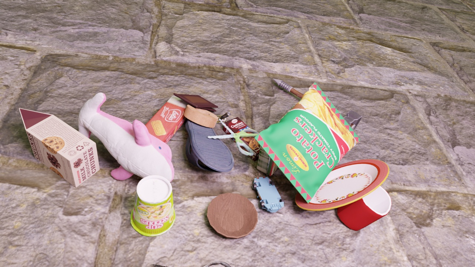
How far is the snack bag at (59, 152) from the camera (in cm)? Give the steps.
Edge pixels: (19, 110), (99, 168)
Real span ≈ 23.2 cm
Span in pixels = √((99 - 19)² + (168 - 110)²) = 99 px
Focal length ≈ 340 px
Depth = focal length · real span / span in pixels = 340 · 23.2 / 99 = 79.7 cm
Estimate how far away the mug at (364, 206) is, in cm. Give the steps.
Edge pixels: (341, 221), (390, 196)
Real span ≈ 13.4 cm
Span in pixels = √((390 - 341)² + (221 - 196)²) = 55 px
Depth = focal length · real span / span in pixels = 340 · 13.4 / 55 = 82.8 cm
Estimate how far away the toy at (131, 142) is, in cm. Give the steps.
Edge pixels: (83, 104), (170, 181)
Real span ≈ 27.2 cm
Span in pixels = √((170 - 83)² + (181 - 104)²) = 116 px
Depth = focal length · real span / span in pixels = 340 · 27.2 / 116 = 79.7 cm
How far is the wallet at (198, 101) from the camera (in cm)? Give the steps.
Edge pixels: (175, 93), (213, 111)
Real span ≈ 12.3 cm
Span in pixels = √((213 - 175)² + (111 - 93)²) = 42 px
Depth = focal length · real span / span in pixels = 340 · 12.3 / 42 = 99.6 cm
